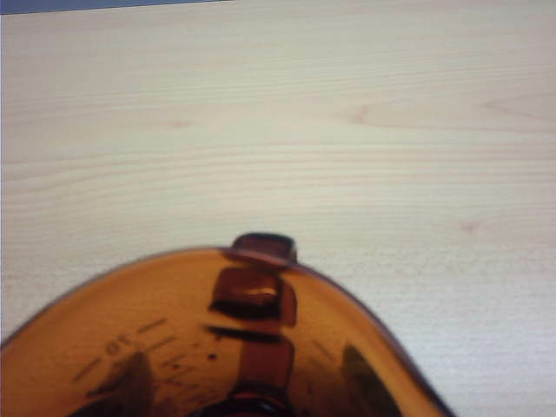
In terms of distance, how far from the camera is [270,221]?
152mm

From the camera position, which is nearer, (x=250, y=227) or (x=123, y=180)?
(x=250, y=227)

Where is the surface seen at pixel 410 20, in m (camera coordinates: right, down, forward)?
(0.094, -0.137, 0.292)

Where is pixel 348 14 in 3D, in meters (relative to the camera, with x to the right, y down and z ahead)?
(0.051, -0.149, 0.307)

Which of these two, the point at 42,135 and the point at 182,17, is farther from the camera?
the point at 182,17

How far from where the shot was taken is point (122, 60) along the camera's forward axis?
0.267 metres

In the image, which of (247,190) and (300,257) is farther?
(247,190)

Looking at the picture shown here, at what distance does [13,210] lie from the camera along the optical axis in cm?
16.4

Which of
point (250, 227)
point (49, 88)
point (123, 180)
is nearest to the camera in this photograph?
point (250, 227)

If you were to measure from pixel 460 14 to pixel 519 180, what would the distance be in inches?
7.52

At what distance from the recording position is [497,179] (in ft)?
0.535

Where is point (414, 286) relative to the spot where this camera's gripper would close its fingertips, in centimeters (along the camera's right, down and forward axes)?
(5.2, -1.2, 3.2)

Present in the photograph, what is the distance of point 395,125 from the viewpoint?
195 mm

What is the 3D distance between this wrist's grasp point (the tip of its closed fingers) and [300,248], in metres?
0.053

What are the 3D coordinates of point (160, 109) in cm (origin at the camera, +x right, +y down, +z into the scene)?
(-6.7, -5.3, 21.7)

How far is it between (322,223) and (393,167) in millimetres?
46

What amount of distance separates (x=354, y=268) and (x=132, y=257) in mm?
79

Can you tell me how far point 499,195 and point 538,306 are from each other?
0.050 metres

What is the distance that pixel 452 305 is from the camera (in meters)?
0.123

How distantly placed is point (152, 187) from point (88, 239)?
0.034 metres

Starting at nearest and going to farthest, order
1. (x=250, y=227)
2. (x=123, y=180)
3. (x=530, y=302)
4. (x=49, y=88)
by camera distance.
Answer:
(x=530, y=302)
(x=250, y=227)
(x=123, y=180)
(x=49, y=88)

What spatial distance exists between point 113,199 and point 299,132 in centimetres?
9.1

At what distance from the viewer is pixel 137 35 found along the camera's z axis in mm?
299

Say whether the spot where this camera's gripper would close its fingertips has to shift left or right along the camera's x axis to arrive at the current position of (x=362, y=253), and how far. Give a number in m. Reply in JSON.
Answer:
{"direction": "right", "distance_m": 0.037}

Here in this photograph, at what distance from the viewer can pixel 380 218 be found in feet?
0.493

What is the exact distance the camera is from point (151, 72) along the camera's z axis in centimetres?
25.1
